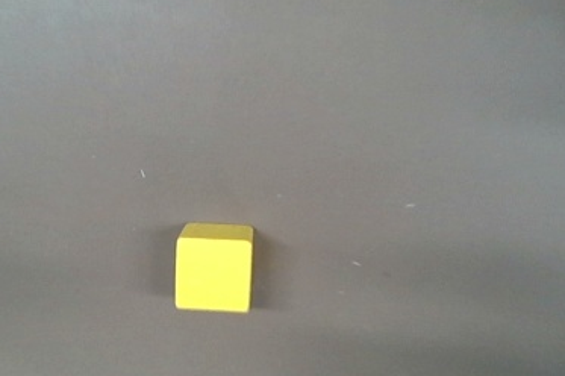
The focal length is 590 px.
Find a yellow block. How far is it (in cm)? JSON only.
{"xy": [212, 250], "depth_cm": 39.5}
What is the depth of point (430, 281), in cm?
42.1
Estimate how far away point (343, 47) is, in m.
0.403
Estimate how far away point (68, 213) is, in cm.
45.2
